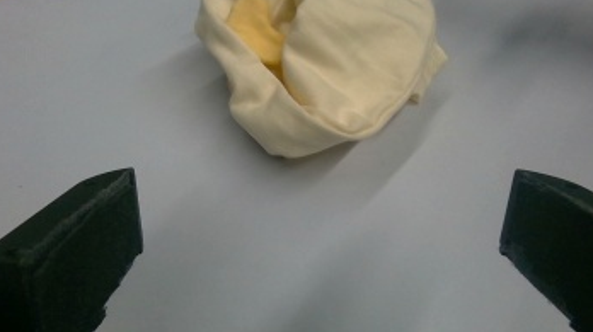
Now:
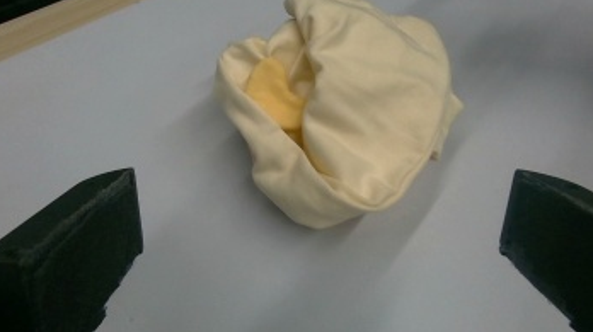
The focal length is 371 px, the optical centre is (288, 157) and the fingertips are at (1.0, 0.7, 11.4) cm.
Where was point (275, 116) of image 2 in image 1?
[255, 48]
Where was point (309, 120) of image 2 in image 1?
[288, 51]
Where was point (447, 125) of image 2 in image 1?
[429, 73]
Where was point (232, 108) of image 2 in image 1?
[213, 39]
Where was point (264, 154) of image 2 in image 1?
[242, 84]
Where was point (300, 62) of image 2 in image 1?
[284, 2]
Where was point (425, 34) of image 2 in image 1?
out of view
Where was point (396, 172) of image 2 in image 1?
[374, 107]
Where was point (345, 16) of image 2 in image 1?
out of view
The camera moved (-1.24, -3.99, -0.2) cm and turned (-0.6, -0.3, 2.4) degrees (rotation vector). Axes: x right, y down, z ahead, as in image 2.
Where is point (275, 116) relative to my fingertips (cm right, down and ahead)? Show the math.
In image 1: (255, 48)
Lens distortion: small
With the camera's turn undone = (255, 48) rotated by (0.6, 0.3, -2.4) degrees = (252, 45)
Parallax in y = 45 − 116 = -71 px
Pixels from centre = 45 − 157 = -112 px
Depth = (focal length × move down − pixels from centre × move ahead) ÷ parallax = (371 × (-3.99) − (-112) × (-0.2)) ÷ (-71) = (-1480.29 − 22.4) ÷ (-71) = -1502.69 ÷ (-71) = 21.2 cm
Right of the camera = (x − centre x) × depth ÷ focal length = (275 − 288) × 21.2 ÷ 371 = -0.7 cm
Down from the camera = (y − centre y) × depth ÷ focal length = (116 − 157) × 21.2 ÷ 371 = -2.3 cm
Offset = (right, down, depth) − fingertips = (-0.7, -2.3, 21.2) − (1.0, 0.7, 11.4) = (-1.7, -3.0, 9.8) cm
Would closing now pinch that exact spot? no
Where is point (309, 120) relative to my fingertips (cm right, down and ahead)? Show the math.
In image 1: (288, 51)
Lens distortion: small
With the camera's turn undone = (288, 51) rotated by (0.6, 0.3, -2.4) degrees = (285, 47)
Parallax in y = 47 − 120 = -73 px
Pixels from centre = 47 − 157 = -110 px
Depth = (focal length × move down − pixels from centre × move ahead) ÷ parallax = (371 × (-3.99) − (-110) × (-0.2)) ÷ (-73) = (-1480.29 − 22) ÷ (-73) = -1502.29 ÷ (-73) = 20.6 cm
Right of the camera = (x − centre x) × depth ÷ focal length = (309 − 288) × 20.6 ÷ 371 = 1.2 cm
Down from the camera = (y − centre y) × depth ÷ focal length = (120 − 157) × 20.6 ÷ 371 = -2.1 cm
Offset = (right, down, depth) − fingertips = (1.2, -2.1, 20.6) − (1.0, 0.7, 11.4) = (0.2, -2.8, 9.2) cm
Would closing now pinch that exact spot? no
